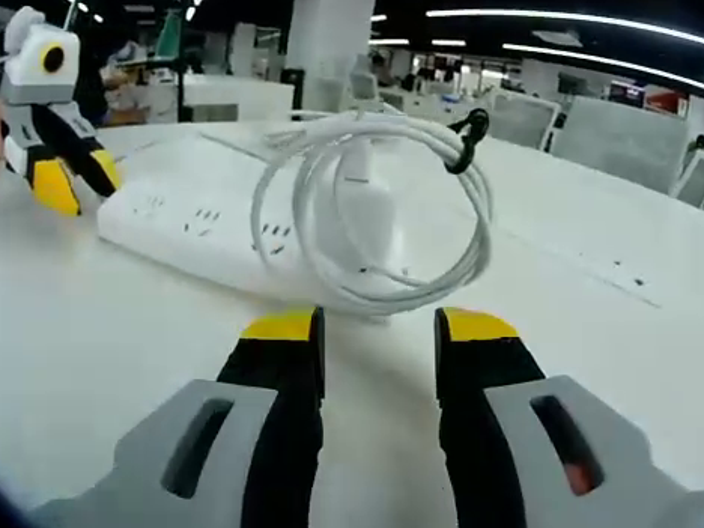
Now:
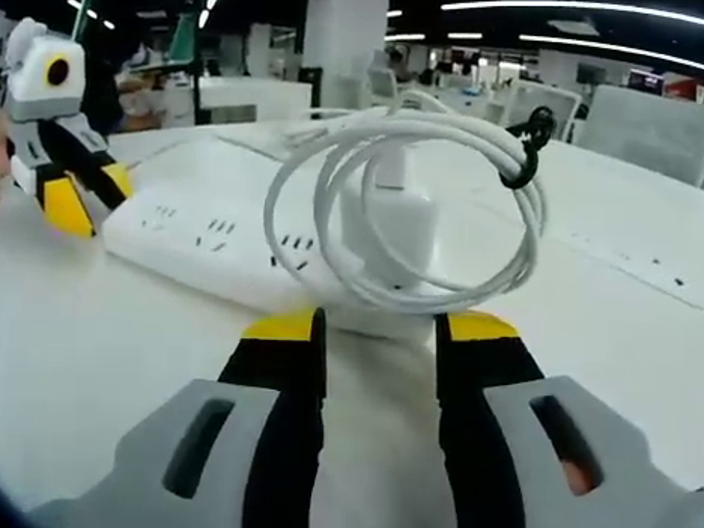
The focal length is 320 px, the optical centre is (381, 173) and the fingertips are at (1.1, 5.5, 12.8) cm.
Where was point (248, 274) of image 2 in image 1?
[233, 259]
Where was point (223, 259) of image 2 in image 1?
[209, 244]
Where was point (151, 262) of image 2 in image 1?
[141, 247]
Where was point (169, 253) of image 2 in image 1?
[158, 238]
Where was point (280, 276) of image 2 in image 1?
[260, 261]
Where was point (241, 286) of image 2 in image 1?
[226, 270]
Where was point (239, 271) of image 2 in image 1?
[224, 255]
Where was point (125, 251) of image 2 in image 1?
[117, 237]
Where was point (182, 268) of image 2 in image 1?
[171, 252]
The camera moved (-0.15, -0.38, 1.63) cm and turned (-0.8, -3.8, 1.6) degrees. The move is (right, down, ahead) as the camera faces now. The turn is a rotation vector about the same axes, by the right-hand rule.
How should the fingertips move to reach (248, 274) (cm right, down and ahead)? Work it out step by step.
Same point in image 1: (233, 259)
Lens distortion: large, but it has little effect on this depth
With the camera's turn undone = (233, 259) rotated by (0.8, 3.8, -1.6) degrees = (261, 256)
Disparity in y = 256 - 274 = -18 px
Pixels from centre = 256 - 173 = 83 px
Depth = (focal length * move down - pixels from centre * move ahead) / disparity = (320 * (-0.38) - 83 * 1.63) / (-18) = (-121.6 - 135.29) / (-18) = -256.89 / (-18) = 14.3 cm
Right of the camera: about -6.6 cm
Down from the camera: about 5.0 cm
Offset = (right, down, depth) - fingertips = (-6.6, 5.0, 14.3) - (1.1, 5.5, 12.8) = (-7.7, -0.5, 1.5) cm
If I closed now, would that point be between the fingertips? no
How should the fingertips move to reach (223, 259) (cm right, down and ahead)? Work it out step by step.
Same point in image 1: (209, 244)
Lens distortion: too large to triangulate
Depth: about 15.0 cm
Right of the camera: about -8.4 cm
Down from the camera: about 4.6 cm
Offset = (right, down, depth) - fingertips = (-8.4, 4.6, 15.0) - (1.1, 5.5, 12.8) = (-9.5, -0.9, 2.2) cm
If I closed now, would that point be between the fingertips? no
